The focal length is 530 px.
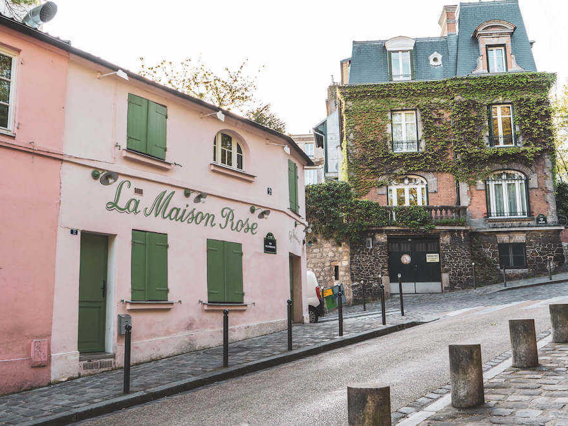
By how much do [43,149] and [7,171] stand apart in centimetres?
78

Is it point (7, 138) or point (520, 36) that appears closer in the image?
point (7, 138)

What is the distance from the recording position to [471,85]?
27.7 meters

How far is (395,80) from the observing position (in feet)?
94.1

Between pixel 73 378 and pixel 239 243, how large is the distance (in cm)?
541

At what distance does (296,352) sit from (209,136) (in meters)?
5.55

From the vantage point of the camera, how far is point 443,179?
89.2 ft

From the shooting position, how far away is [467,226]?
25.1 meters

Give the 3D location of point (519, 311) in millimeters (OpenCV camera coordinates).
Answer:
(6283, 2630, 14253)

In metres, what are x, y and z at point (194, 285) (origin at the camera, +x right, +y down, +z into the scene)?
(-1.98, 1.60, 11.69)

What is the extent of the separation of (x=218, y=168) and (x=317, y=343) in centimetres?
470

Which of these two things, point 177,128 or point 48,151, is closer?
point 48,151

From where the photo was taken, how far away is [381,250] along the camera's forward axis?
2493 centimetres

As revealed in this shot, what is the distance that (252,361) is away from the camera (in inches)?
379

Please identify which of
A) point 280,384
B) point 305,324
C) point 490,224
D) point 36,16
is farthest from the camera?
point 490,224

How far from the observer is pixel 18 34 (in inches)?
344

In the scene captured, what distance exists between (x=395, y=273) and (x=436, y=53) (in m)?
12.6

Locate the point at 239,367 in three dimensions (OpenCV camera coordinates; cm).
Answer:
(-75, 264, 904)

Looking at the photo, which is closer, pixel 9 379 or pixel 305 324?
pixel 9 379

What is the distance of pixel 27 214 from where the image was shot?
8.55 meters

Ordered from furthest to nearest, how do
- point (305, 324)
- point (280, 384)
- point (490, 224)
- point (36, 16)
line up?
1. point (490, 224)
2. point (305, 324)
3. point (36, 16)
4. point (280, 384)

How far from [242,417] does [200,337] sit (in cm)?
559

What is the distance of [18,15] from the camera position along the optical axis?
14073 millimetres
